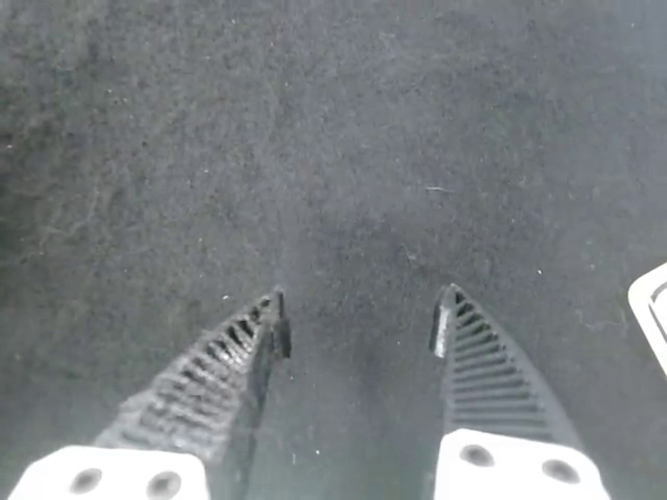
The camera depth at the surface at [645, 446] is 16.4 cm.
The camera depth at the surface at [587, 217] is 17.2 cm.
The camera depth at the surface at [551, 364] is 16.5 cm.
The camera depth at the surface at [216, 273] is 15.8 cm.
The camera depth at the surface at [585, 24] is 18.1 cm.
